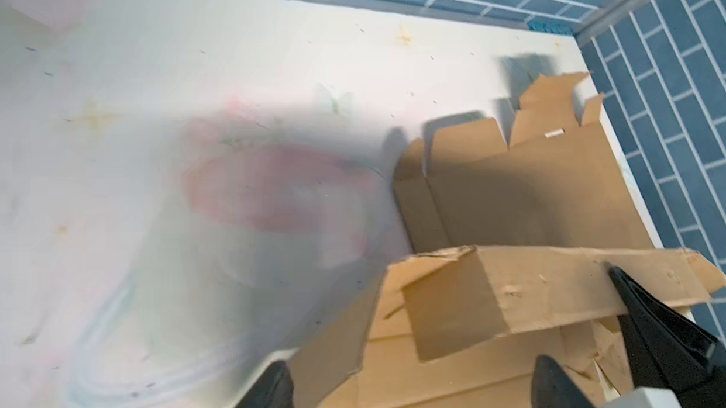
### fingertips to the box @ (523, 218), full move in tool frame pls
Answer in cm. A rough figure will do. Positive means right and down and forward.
15, 22, 35

